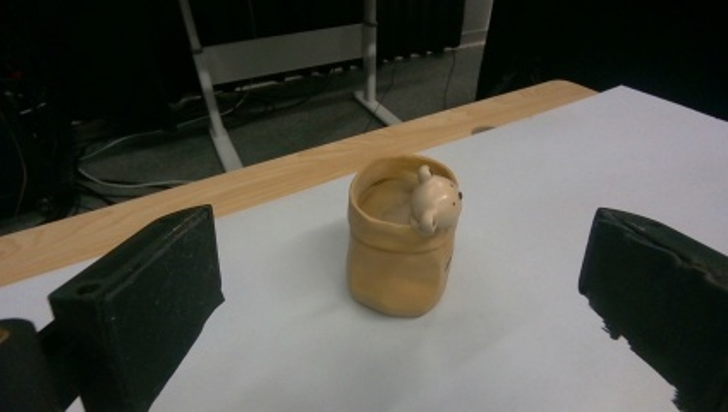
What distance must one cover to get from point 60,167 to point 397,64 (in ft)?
6.209

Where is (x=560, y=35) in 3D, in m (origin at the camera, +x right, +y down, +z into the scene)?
(0.610, -0.533, 1.149)

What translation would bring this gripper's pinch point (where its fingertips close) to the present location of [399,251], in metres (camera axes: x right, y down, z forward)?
(0.010, 0.018, 0.099)

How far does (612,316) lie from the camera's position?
0.081m

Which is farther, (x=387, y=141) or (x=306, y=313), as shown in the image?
(x=387, y=141)

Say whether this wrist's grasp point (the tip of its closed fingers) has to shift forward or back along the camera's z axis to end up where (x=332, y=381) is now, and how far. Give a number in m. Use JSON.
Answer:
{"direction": "forward", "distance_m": 0.102}

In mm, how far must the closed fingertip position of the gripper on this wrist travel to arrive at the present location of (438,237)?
100

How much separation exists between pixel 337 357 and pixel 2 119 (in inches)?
55.53

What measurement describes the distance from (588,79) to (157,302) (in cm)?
128.6

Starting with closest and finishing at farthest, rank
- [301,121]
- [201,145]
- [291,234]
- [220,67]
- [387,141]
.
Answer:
[291,234] → [387,141] → [220,67] → [201,145] → [301,121]

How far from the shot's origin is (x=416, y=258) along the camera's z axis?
21.5 centimetres

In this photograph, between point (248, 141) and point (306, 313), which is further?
point (248, 141)

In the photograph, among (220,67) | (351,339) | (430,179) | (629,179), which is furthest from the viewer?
(220,67)

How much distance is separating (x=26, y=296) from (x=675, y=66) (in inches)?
45.62

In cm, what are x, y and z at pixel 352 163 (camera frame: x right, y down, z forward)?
(-1.3, -4.9, 42.7)

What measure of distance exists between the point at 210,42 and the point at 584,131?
1550 millimetres

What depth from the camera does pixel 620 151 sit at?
0.410 m

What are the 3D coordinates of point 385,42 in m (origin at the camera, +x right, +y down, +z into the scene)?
(0.133, -1.033, 2.333)

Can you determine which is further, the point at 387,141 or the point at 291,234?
the point at 387,141

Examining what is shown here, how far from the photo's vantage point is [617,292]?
0.079 m

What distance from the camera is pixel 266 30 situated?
5.716 feet

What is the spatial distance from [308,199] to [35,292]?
21.1cm

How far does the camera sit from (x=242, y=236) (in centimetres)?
30.8

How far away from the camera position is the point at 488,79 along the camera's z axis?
5.016 ft

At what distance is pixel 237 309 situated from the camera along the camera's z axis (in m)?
0.252

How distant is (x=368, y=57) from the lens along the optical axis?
1738 mm

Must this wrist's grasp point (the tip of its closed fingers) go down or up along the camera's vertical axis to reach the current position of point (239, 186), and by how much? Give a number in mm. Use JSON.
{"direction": "up", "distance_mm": 29}
